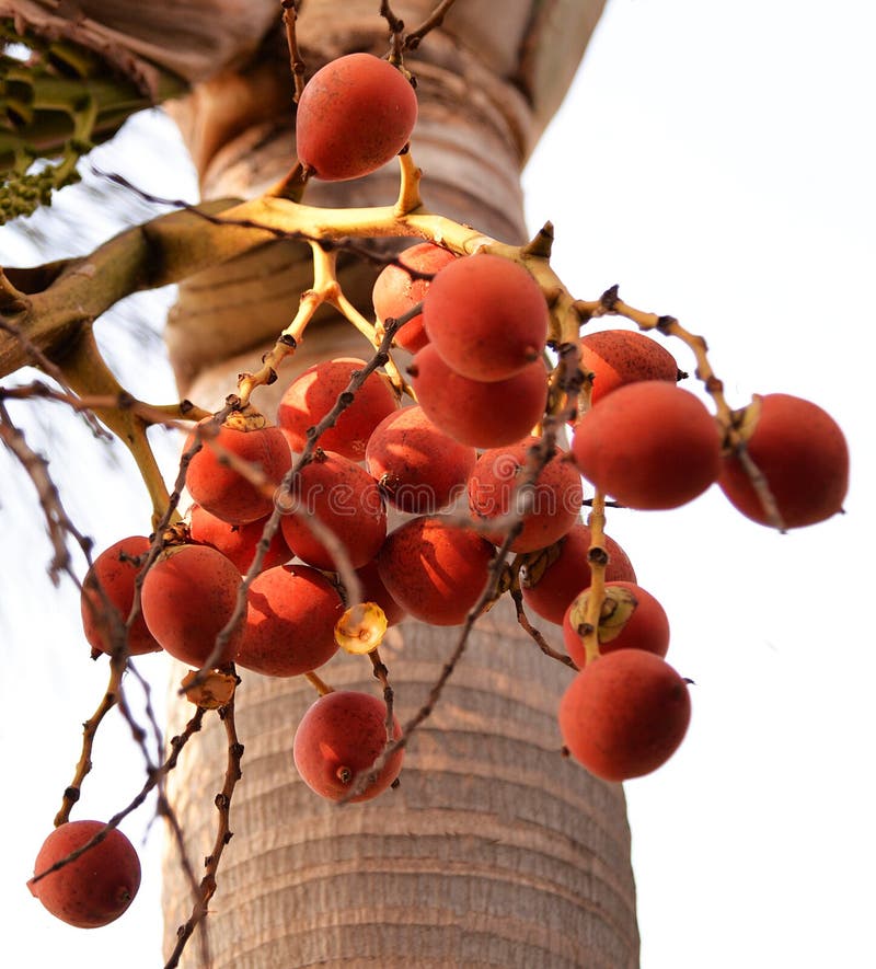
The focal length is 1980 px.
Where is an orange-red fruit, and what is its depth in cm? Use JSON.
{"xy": [648, 446], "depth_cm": 59.1}
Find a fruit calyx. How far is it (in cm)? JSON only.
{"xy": [608, 612], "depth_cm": 65.7}
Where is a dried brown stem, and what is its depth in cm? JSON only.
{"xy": [219, 835], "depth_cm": 73.6}
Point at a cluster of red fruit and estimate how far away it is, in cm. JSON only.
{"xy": [427, 482], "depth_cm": 74.6}
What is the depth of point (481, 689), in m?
0.927
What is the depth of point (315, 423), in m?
0.788
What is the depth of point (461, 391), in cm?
66.4
